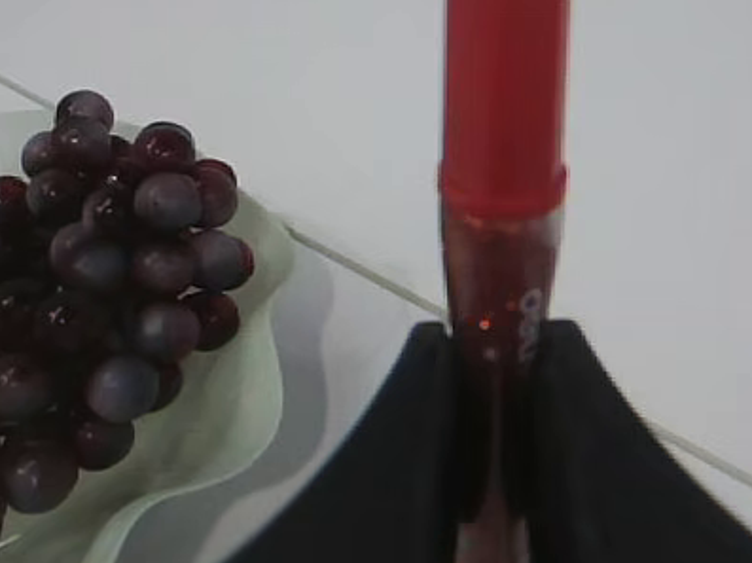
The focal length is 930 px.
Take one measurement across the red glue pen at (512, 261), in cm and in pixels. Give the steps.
Actual size ≈ 1.2 cm
Endpoints: (445, 260), (553, 263)
Size in the image = √((553 - 445)² + (263 - 260)²) = 108 px
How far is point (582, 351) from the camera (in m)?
0.106
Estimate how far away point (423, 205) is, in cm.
41.8
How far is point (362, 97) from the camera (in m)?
0.478
